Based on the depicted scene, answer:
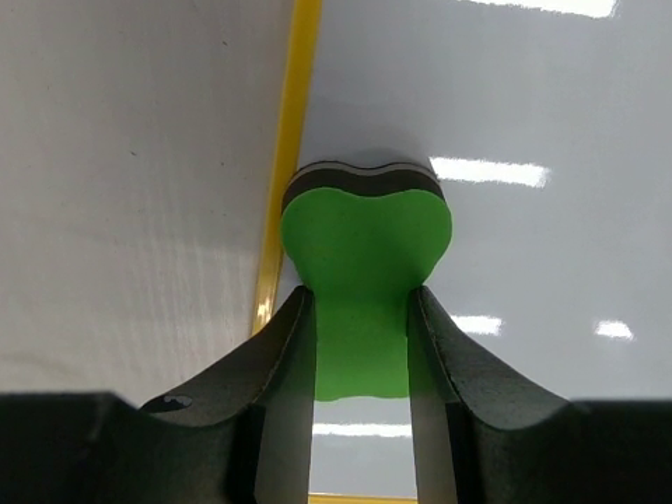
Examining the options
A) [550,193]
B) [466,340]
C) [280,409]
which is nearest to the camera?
[280,409]

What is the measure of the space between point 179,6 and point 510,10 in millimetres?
73

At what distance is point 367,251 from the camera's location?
0.452 feet

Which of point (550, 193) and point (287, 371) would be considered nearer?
point (287, 371)

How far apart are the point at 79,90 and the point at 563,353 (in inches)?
6.44

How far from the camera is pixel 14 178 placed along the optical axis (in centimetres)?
14.3

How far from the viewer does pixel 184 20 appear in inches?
4.77

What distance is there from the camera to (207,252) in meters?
0.16

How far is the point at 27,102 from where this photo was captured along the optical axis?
132 mm

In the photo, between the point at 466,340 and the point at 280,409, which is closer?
the point at 280,409

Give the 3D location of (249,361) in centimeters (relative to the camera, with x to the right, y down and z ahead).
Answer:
(-1.4, 1.8, 9.2)

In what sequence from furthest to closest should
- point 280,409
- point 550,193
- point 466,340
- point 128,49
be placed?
point 550,193
point 128,49
point 466,340
point 280,409

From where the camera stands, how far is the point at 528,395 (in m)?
0.07

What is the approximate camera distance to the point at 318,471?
218 mm

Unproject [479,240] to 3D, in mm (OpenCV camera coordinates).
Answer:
(41, -3, 156)

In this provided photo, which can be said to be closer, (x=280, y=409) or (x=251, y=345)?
(x=280, y=409)

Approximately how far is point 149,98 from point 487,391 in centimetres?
10.2

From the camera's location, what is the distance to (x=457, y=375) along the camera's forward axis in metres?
0.08

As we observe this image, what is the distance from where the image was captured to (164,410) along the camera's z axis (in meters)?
0.07

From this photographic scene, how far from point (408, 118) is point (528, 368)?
0.10 metres

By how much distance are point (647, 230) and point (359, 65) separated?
97 millimetres

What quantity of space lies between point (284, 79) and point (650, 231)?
113mm

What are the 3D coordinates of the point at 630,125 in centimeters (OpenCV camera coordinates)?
(7.6, -3.3, 13.6)
